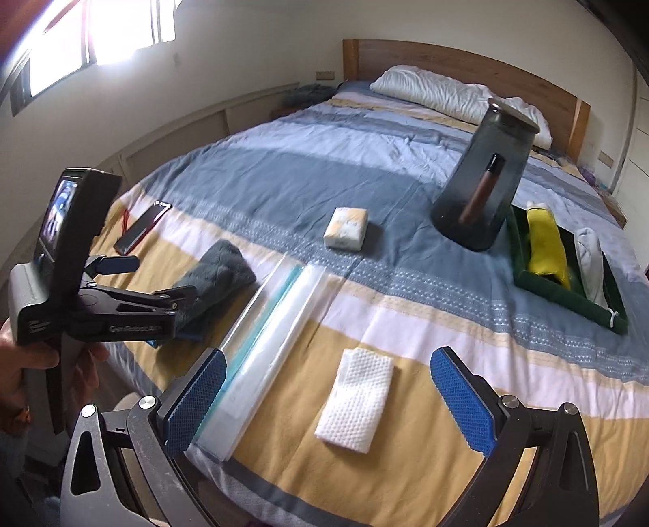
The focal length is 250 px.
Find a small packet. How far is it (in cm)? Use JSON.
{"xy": [347, 227], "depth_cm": 38.7}
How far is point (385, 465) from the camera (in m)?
0.197
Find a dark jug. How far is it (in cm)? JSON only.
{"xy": [483, 183], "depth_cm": 29.0}
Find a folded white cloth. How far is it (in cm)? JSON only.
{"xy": [357, 399], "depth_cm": 23.4}
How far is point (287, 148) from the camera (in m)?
0.677
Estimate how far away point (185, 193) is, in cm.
51.5
